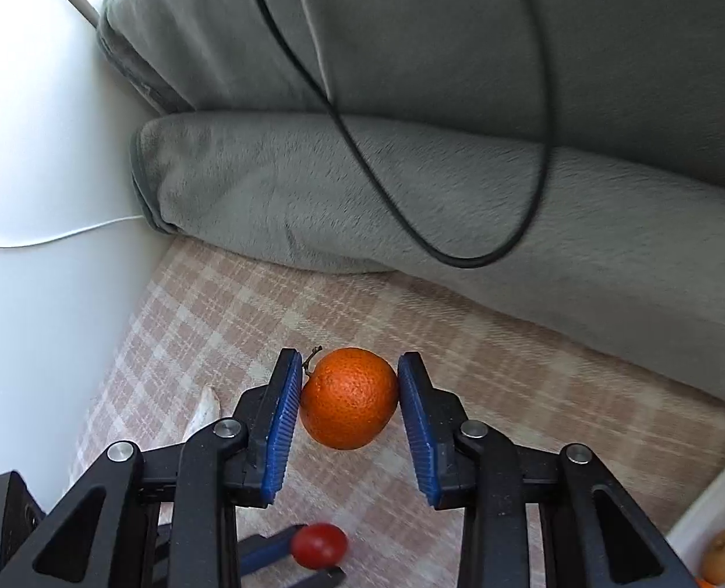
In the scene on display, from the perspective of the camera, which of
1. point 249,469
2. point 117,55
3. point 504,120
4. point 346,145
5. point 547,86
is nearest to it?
point 249,469

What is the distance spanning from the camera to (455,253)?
0.139m

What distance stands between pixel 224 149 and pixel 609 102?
0.220 m

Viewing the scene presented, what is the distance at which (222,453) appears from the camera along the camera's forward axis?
0.071 meters

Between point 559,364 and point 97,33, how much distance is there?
39.9cm

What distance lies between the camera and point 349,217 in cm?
16.6

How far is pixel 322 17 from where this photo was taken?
0.114 meters

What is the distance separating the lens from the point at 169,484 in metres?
0.064

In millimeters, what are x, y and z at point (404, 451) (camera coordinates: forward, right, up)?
(158, 20, -75)

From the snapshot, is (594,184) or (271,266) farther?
(271,266)

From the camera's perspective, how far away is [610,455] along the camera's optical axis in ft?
0.387

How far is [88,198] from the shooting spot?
0.781ft

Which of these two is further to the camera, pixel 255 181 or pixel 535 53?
pixel 255 181

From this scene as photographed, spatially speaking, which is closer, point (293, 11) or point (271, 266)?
point (293, 11)

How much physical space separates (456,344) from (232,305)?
15.4 cm

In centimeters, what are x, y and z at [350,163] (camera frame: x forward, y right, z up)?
(15.8, -0.5, 6.0)

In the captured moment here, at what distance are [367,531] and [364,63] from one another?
8.48 inches

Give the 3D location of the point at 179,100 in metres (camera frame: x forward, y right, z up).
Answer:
(0.230, -0.147, 0.154)

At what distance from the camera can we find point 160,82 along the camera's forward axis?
0.212 metres

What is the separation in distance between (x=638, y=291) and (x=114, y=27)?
0.345 metres

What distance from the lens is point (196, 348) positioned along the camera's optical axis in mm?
235

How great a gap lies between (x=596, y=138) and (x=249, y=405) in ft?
0.485

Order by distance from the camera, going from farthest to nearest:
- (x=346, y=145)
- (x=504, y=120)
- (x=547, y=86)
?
(x=346, y=145) > (x=504, y=120) > (x=547, y=86)
